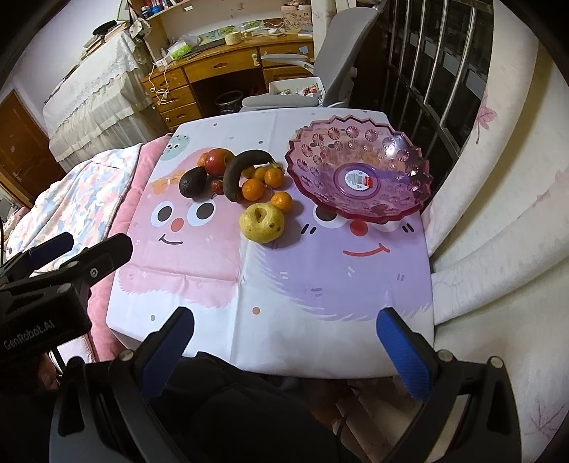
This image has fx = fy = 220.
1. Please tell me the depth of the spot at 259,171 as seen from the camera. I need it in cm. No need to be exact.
approximately 42 cm
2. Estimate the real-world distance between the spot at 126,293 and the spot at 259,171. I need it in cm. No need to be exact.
approximately 39 cm
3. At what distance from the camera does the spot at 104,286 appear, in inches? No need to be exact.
approximately 21 in
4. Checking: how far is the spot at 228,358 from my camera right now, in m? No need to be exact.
approximately 0.31 m
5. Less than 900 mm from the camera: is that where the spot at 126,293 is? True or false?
true
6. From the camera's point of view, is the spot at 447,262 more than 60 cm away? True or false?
false
